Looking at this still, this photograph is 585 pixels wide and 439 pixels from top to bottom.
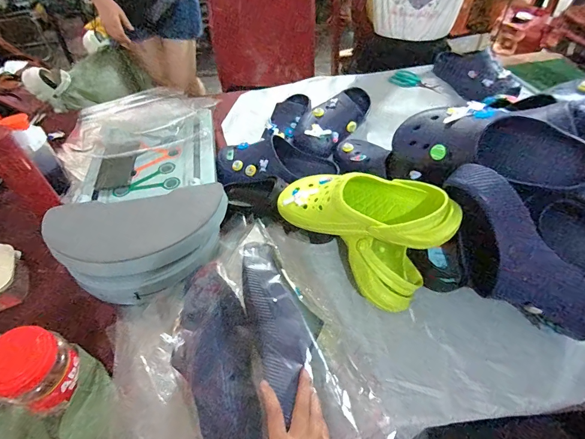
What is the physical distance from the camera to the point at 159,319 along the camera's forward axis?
55.6cm

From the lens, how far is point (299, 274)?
61.9 cm

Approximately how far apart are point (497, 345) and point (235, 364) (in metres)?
0.402

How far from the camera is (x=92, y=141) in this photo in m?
0.827

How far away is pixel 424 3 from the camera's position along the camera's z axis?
1061 millimetres

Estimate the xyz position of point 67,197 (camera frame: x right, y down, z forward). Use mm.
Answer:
(-512, -50, 742)

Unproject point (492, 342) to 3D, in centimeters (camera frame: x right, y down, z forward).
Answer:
(30.7, 18.9, 55.1)

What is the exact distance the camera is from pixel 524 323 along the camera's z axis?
1.872 ft

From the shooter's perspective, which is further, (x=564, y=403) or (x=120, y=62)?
(x=120, y=62)

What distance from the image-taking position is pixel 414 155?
59.1cm

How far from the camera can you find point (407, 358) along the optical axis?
0.539 m

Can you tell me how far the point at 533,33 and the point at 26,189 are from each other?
1.672 metres

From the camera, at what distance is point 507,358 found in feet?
1.744

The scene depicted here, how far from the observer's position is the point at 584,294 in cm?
49.6

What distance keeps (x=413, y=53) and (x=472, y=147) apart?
95.7cm

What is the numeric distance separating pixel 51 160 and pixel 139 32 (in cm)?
82.5

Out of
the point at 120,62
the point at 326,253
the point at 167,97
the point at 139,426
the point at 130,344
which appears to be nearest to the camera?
the point at 139,426

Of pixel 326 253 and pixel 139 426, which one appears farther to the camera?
pixel 326 253

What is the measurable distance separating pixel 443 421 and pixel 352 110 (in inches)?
24.46

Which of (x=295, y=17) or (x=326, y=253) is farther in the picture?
(x=295, y=17)

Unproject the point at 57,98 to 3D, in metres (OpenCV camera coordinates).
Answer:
(-0.829, -0.429, 1.149)

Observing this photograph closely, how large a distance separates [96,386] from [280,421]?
1.026 feet

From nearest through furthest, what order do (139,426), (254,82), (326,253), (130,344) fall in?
(139,426) < (130,344) < (326,253) < (254,82)
